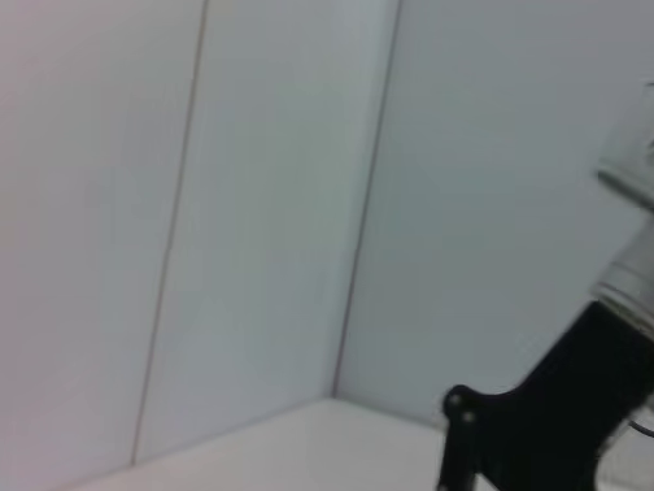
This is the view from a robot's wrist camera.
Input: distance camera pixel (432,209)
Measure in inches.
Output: Approx. 39.7 in
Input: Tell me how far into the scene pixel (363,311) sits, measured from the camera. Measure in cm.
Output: Approx. 104.4 cm
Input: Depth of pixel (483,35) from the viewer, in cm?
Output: Approx. 97.8 cm
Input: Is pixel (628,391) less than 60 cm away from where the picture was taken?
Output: Yes
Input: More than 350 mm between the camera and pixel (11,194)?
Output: Yes
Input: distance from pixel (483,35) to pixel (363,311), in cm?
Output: Approx. 38.2 cm
